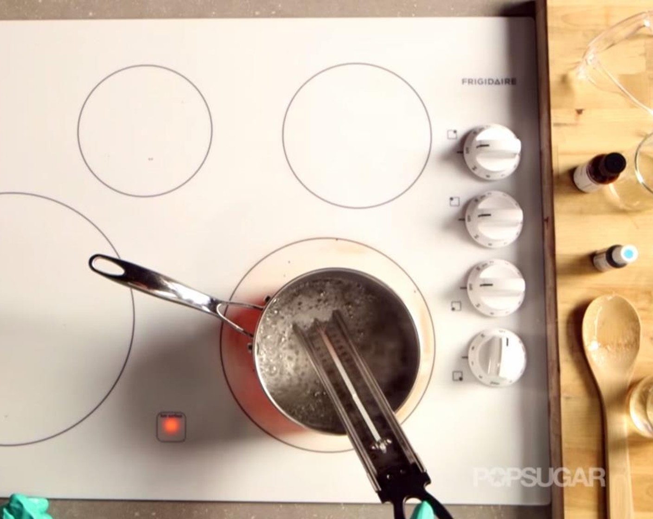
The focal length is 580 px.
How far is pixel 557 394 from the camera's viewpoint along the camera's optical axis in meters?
0.53

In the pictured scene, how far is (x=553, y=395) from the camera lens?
540 mm

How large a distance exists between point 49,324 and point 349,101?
364 mm

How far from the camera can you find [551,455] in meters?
0.54

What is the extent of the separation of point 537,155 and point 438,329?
7.8 inches

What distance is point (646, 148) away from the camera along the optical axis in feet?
1.81

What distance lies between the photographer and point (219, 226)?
566mm

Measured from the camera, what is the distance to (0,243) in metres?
0.57

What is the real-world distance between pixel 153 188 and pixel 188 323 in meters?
0.14

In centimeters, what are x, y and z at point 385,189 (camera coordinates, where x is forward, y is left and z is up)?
(57, -6, 7)

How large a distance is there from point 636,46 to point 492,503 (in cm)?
46

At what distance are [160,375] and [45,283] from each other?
0.14 m

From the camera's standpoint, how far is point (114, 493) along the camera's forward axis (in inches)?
21.4

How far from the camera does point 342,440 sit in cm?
54

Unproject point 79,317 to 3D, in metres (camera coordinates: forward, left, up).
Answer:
(0.56, 0.24, -0.06)

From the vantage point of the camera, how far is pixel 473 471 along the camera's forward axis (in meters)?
0.54

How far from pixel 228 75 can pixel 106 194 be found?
0.56ft

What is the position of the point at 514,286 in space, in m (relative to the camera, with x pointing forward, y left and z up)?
(0.53, -0.17, -0.02)
